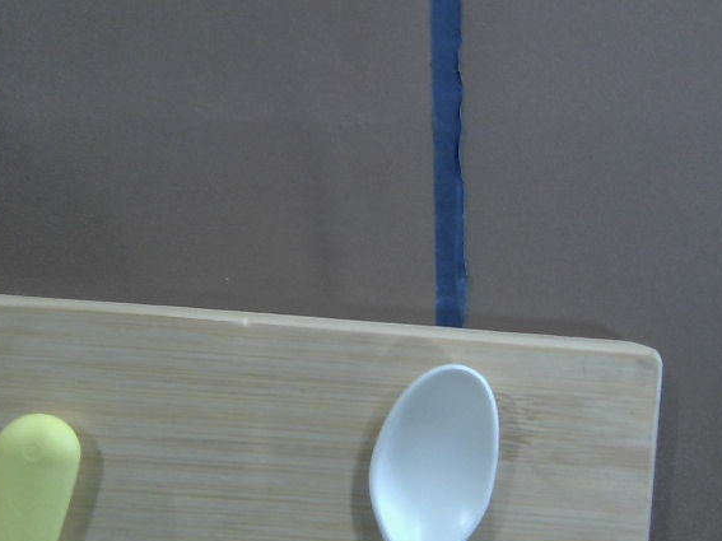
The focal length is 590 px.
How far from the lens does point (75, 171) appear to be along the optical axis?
0.587ft

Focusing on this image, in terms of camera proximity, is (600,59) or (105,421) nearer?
(105,421)

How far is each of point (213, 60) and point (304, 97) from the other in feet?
0.099

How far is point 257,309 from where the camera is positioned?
180 millimetres

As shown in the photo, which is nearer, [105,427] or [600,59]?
[105,427]

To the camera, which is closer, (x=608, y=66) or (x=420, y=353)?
(x=420, y=353)

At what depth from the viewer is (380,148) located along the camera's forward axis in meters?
0.183

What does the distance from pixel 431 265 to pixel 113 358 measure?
0.095m

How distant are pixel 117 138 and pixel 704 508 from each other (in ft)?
0.705

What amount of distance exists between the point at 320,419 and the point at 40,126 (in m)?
0.122

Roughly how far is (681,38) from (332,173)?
0.117 metres

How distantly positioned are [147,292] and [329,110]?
0.258 ft

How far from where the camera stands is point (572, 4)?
186 mm

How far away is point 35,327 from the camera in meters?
0.161

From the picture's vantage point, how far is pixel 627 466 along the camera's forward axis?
0.167 m

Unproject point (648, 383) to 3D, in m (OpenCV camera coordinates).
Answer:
(0.081, 0.032, 0.168)

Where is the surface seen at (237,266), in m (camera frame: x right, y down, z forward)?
(-0.038, -0.001, 0.180)

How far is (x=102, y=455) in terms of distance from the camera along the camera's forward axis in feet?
0.527

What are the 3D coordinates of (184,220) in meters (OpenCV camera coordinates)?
(-0.054, -0.015, 0.180)

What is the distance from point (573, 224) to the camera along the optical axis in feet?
0.606

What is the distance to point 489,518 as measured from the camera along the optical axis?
165 mm
